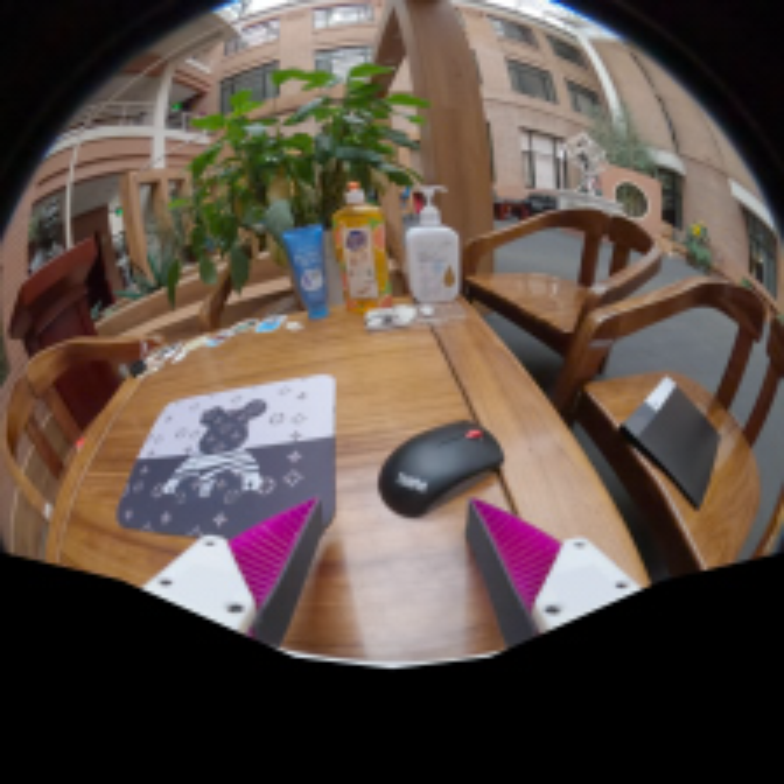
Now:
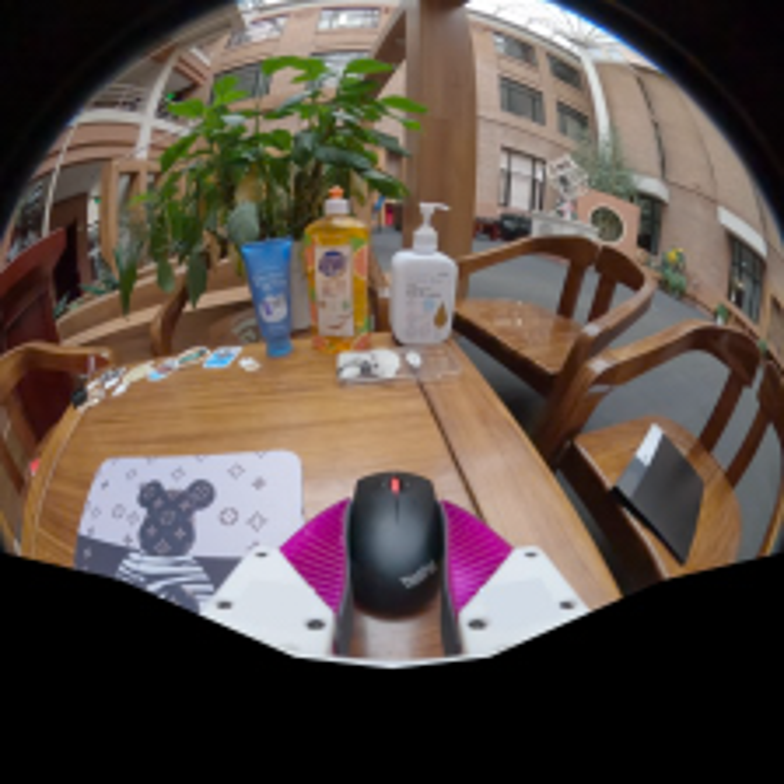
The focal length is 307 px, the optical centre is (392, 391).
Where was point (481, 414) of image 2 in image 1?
[479, 345]
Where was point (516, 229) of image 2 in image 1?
[543, 208]
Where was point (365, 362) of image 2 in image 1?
[388, 314]
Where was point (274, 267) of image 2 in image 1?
[310, 247]
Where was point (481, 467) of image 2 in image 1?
[474, 378]
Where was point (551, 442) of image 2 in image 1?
[564, 393]
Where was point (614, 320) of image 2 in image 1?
[621, 280]
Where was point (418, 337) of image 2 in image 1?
[432, 296]
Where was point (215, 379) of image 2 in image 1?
[265, 339]
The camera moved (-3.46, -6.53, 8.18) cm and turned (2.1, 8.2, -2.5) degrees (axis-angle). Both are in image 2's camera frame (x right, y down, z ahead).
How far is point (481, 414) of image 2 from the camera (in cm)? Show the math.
In image 1: (479, 345)
Lens distortion: small
With the camera's turn undone = (479, 345) rotated by (-2.1, -8.2, 2.5) degrees = (434, 360)
Parallax in y = 360 - 414 = -54 px
Pixels from centre = 360 - 391 = -31 px
Depth = (focal length * move down - pixels from centre * move ahead) / parallax = (307 * (-6.53) - (-31) * 8.18) / (-54) = (-2004.71 - (-253.58)) / (-54) = -1751.13 / (-54) = 32.4 cm
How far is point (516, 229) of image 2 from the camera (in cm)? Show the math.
In image 1: (543, 208)
Lens distortion: too large to triangulate
Depth by eye ~ 546.2 cm
